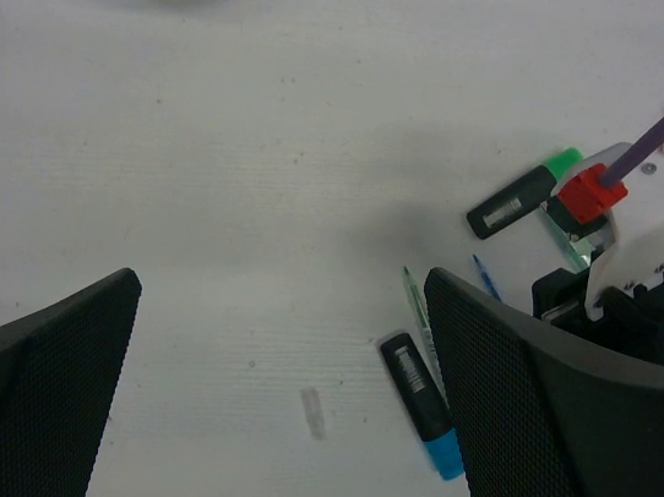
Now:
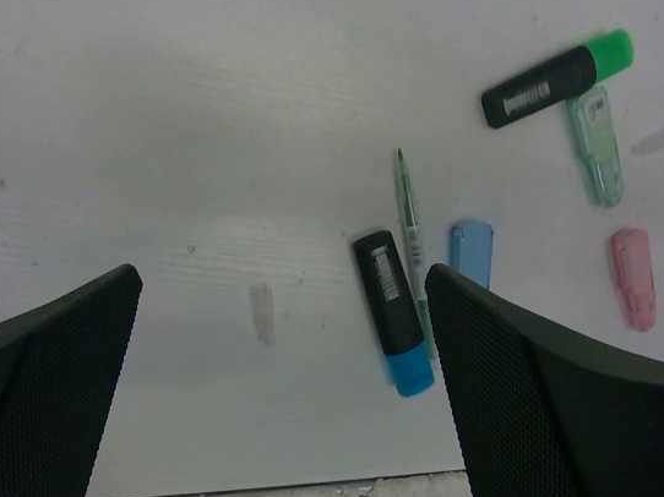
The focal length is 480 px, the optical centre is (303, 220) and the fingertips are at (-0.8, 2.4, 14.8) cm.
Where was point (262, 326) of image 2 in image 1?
[314, 423]
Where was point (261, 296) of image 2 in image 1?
[311, 398]
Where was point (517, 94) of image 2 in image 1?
[494, 211]
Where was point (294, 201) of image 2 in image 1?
[327, 318]
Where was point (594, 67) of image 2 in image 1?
[554, 180]
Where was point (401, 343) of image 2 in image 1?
[434, 428]
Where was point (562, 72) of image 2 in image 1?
[529, 188]
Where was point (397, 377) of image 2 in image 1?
[437, 462]
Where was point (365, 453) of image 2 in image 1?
out of view
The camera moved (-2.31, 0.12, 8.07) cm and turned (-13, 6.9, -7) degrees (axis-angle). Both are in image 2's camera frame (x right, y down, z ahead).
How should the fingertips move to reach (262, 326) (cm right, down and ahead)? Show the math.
In image 1: (314, 423)
Lens distortion: small, but the point shifts too little to triangulate reliably
Depth ≈ 27.1 cm
Right of the camera = (x − centre x) × depth ÷ focal length = (262 − 303) × 27.1 ÷ 480 = -2.3 cm
Down from the camera = (y − centre y) × depth ÷ focal length = (326 − 220) × 27.1 ÷ 480 = 6.0 cm
From the fingertips = (right, down, depth) − fingertips = (-2.3, 6.0, 27.1) − (-0.8, 2.4, 14.8) = (-1.5, 3.6, 12.3) cm
Is that point where the fingertips would close? no
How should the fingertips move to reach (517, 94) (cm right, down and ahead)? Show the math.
In image 1: (494, 211)
Lens distortion: small
Corrected for the turn = (494, 211) rotated by (13, -6.9, 7) degrees = (440, 122)
Disparity in x = 440 − 517 = -77 px
Pixels from centre = 440 − 303 = 137 px
Depth = (focal length × move right − pixels from centre × move ahead) ÷ disparity = (480 × (-2.31) − 137 × 8.07) ÷ (-77) = (-1108.8 − 1105.59) ÷ (-77) = -2214.39 ÷ (-77) = 28.8 cm
Right of the camera ≈ 13.0 cm
Down from the camera ≈ -7.6 cm
From the fingertips = (right, down, depth) − fingertips = (13.0, -7.6, 28.8) − (-0.8, 2.4, 14.8) = (13.8, -10.0, 14.0) cm
Is that point where the fingertips would close? no
